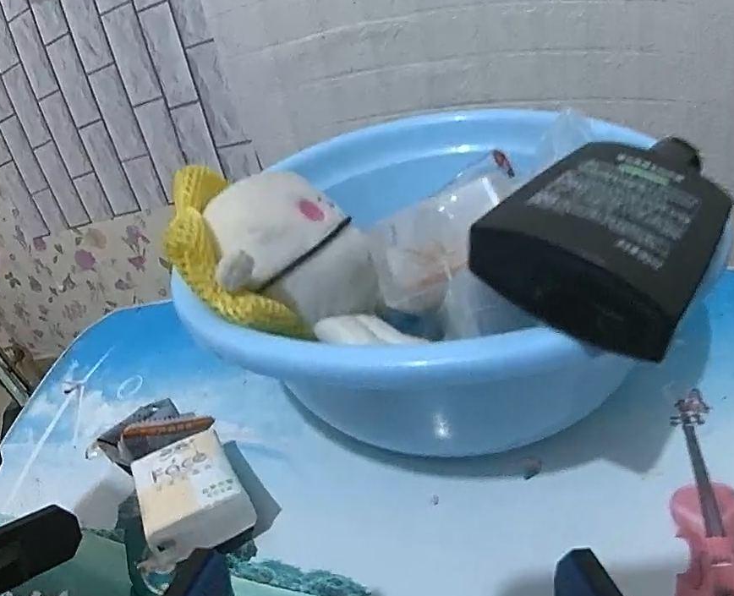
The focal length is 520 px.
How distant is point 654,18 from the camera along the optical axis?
553 mm

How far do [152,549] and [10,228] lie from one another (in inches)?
47.67

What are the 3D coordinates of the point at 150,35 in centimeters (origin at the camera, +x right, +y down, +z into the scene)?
(-34.8, -44.8, 72.4)

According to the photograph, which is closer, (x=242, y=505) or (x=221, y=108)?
(x=242, y=505)

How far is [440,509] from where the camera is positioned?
0.199 m

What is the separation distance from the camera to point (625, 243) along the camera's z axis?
117mm

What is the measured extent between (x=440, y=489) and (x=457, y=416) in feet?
0.163

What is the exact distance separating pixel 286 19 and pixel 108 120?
38.7 centimetres

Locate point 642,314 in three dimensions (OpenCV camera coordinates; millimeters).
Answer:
(63, 1, 108)

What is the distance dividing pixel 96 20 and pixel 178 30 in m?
0.167

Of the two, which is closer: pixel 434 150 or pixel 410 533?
pixel 410 533

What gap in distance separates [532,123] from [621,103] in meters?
0.464

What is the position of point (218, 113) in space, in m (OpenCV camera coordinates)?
(-0.242, -0.314, 0.801)

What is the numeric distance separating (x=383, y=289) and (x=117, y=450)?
157 millimetres

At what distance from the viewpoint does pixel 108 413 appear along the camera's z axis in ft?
1.025

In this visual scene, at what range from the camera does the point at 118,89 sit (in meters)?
0.793

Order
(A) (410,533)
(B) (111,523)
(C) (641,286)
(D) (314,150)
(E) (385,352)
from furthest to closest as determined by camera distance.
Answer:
(D) (314,150) → (B) (111,523) → (A) (410,533) → (E) (385,352) → (C) (641,286)

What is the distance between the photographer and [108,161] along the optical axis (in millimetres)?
896

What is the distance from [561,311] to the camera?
0.414 ft

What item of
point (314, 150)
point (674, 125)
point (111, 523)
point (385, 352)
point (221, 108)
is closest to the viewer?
point (385, 352)

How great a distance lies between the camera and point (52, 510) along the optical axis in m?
0.129

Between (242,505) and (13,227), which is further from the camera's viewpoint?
(13,227)

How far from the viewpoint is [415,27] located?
0.658 meters
